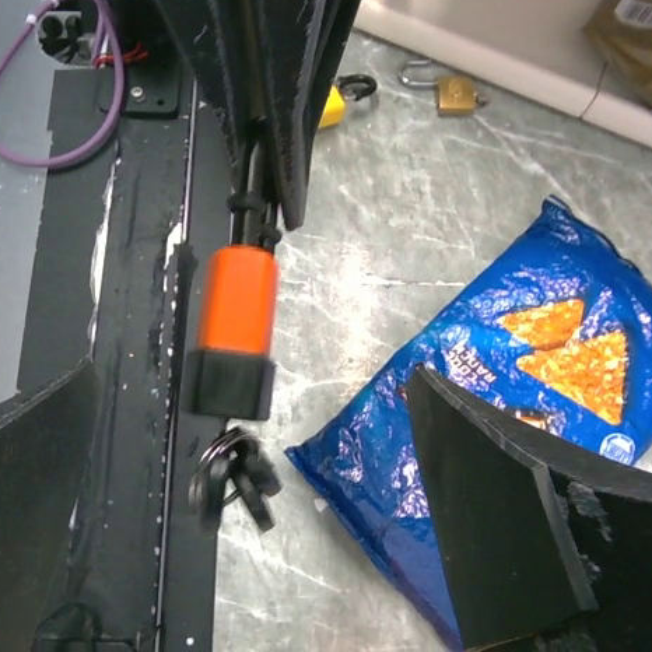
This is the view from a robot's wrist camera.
### Straight-line distance, gripper fingertips to the brass padlock at (459, 98)? (Unit: millimeters) Roughly is fine.
437

### quick check: the blue crisp bag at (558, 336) left or right of the tool tip
right

### Is the blue crisp bag still farther away than 90 mm along the line the tool tip is pointing? (Y/N)
Y

